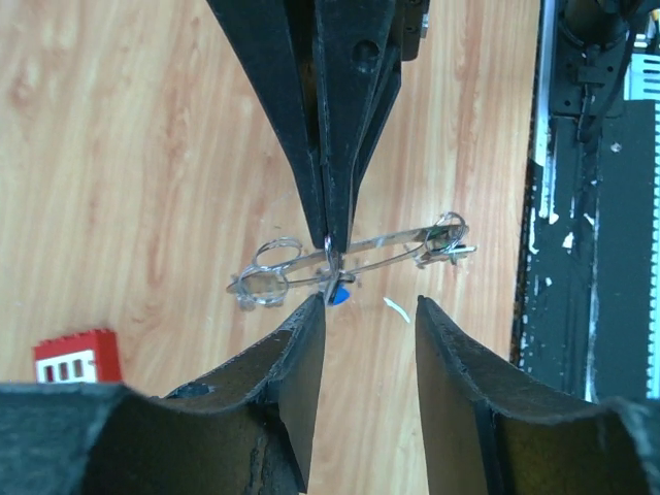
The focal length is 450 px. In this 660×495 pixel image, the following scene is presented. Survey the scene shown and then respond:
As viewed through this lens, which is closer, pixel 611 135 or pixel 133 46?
pixel 611 135

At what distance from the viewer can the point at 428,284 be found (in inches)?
16.89

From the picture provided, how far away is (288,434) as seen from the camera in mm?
81

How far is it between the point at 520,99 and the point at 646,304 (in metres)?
0.235

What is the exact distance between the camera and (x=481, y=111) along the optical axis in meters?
0.443

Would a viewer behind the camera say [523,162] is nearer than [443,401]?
No

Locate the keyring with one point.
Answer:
(446, 235)

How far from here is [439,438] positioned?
9.4 centimetres

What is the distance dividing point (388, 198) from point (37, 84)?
1.350 ft

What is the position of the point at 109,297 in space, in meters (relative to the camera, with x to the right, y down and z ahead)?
(-0.224, 0.051, 0.479)

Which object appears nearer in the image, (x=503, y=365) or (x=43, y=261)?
(x=503, y=365)

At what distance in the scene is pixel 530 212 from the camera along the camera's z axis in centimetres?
42.4

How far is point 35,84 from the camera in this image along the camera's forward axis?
0.526m

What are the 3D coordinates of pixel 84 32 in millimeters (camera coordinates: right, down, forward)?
(-273, -241, 526)

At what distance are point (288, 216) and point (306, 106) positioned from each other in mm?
324

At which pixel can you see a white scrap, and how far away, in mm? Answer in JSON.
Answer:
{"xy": [396, 307], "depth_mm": 431}

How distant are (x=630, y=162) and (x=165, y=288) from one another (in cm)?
48.2

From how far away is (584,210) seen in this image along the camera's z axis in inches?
16.27

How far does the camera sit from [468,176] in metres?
0.436
